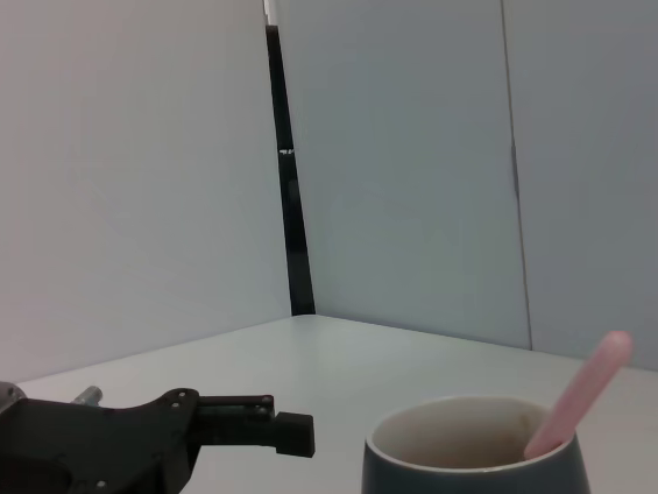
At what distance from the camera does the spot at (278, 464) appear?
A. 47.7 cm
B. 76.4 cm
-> A
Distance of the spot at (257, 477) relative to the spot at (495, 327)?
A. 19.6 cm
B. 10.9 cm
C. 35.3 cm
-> C
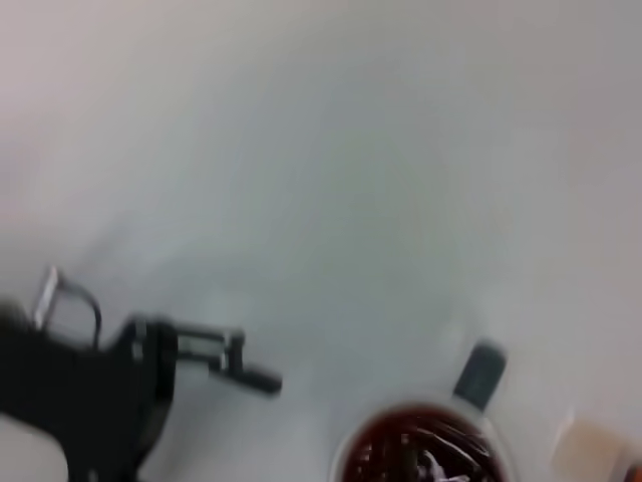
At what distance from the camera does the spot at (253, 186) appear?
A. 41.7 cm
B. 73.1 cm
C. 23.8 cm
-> A
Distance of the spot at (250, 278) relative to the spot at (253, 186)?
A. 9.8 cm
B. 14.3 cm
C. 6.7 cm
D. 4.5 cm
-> C
